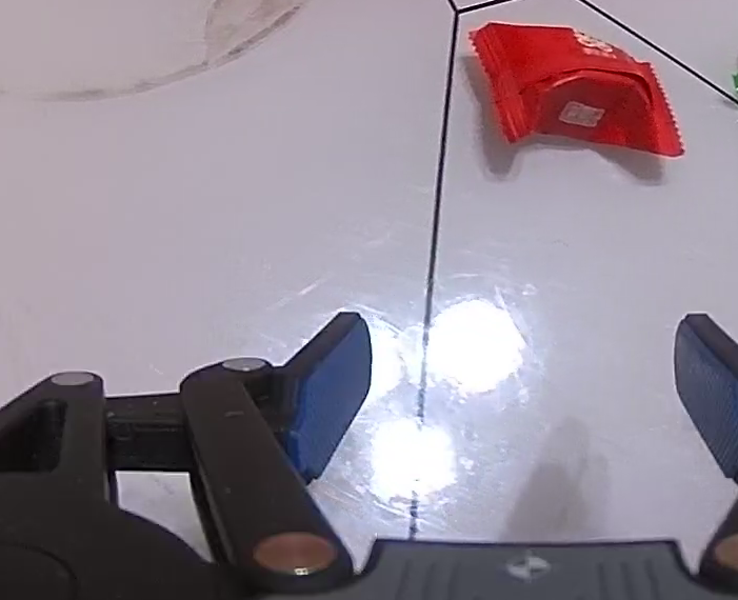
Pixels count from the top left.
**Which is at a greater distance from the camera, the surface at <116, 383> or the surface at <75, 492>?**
surface at <116, 383>

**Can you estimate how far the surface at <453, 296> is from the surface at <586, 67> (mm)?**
82

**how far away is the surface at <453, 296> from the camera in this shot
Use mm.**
235

